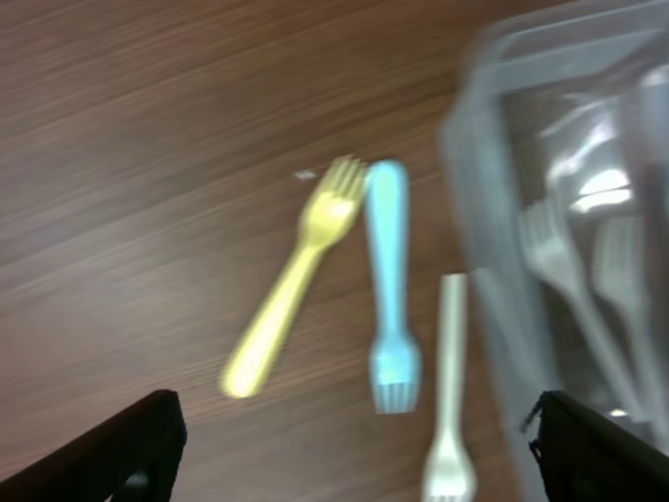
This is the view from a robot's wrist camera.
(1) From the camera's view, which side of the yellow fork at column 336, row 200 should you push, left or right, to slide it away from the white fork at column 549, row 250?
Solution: Right.
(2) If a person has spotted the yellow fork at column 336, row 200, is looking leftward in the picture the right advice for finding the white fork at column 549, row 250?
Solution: No.
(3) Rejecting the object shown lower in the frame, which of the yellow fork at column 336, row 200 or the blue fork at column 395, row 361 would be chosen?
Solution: The yellow fork.
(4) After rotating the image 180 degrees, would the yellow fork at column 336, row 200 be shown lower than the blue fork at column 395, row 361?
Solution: Yes.
